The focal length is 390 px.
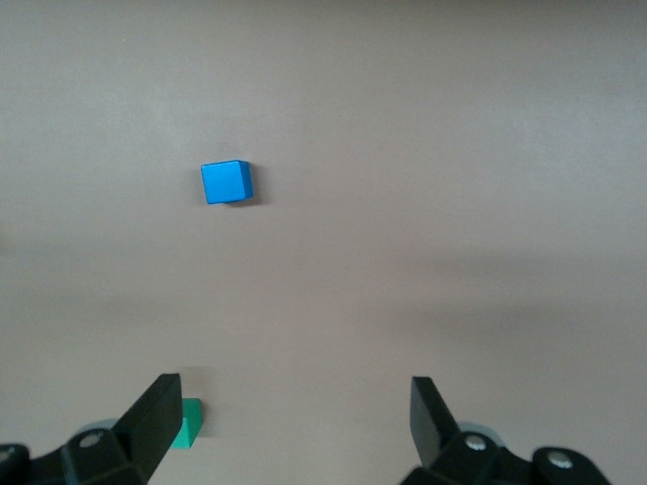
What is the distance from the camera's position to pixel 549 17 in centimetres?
48.0

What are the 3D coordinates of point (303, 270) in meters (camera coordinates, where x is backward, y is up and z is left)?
(-0.546, -0.036, 0.031)

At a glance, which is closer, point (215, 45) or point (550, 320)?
point (215, 45)

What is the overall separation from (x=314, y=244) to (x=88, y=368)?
39.1 centimetres

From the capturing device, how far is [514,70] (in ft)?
1.615

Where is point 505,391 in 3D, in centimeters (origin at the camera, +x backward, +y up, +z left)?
(-56.9, -21.6, -26.4)

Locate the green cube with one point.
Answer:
(188, 424)

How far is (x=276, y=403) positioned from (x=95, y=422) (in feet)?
0.932

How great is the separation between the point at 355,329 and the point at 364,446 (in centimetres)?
18.9

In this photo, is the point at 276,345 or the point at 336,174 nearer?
the point at 336,174

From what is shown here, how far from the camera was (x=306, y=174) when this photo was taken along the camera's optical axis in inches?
20.57

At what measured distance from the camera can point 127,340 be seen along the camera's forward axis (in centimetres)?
57.1

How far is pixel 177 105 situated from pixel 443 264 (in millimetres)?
415

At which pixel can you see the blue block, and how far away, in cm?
(224, 182), 48.4 cm

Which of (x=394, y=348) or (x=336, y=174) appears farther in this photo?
(x=394, y=348)

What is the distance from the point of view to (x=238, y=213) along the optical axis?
0.535 meters

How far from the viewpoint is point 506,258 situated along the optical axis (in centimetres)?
53.5

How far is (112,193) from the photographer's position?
53.4cm

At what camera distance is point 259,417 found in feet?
1.929
